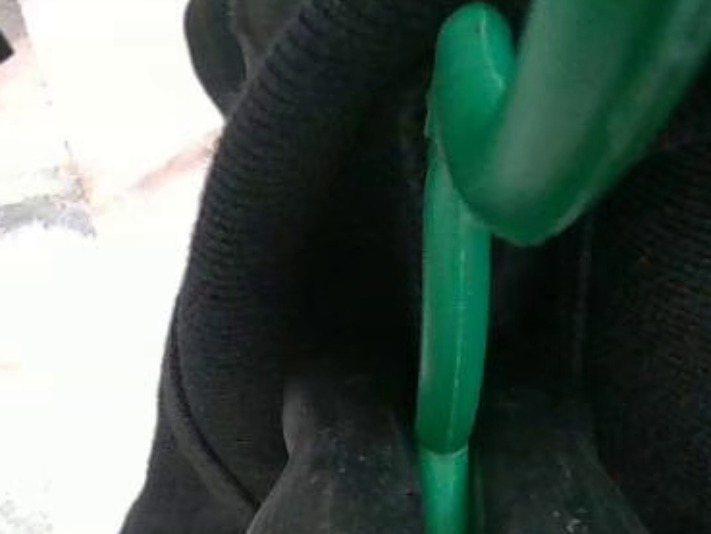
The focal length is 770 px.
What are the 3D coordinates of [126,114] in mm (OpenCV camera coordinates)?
(-302, -199, 1044)

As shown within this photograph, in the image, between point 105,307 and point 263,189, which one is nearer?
point 263,189

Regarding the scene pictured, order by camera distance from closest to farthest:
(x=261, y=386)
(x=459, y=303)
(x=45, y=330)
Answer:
(x=459, y=303) < (x=261, y=386) < (x=45, y=330)

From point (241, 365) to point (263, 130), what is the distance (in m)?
0.030

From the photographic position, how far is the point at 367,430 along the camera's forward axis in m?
0.069

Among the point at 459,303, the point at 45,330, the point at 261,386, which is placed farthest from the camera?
the point at 45,330

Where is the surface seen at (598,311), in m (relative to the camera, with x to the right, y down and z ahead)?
(0.027, 0.005, 0.084)

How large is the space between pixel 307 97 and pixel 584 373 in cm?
4.3

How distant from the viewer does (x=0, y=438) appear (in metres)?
0.818

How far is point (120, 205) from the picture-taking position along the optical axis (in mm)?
974

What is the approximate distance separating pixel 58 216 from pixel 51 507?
363 millimetres

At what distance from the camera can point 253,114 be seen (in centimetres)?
7.2

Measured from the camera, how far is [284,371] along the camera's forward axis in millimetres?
88

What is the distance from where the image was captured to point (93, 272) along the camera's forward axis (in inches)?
36.47

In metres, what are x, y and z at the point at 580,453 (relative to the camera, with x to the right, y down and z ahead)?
(0.020, 0.016, 0.067)

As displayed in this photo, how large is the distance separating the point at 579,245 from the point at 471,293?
2.4cm

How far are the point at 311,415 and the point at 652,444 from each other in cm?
4.0

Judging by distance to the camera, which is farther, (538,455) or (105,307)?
(105,307)

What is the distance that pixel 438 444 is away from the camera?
7.0 cm

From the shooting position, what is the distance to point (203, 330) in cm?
8.8

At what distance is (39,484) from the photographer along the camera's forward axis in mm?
794

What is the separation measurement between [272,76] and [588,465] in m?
0.043

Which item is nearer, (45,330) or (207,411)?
(207,411)
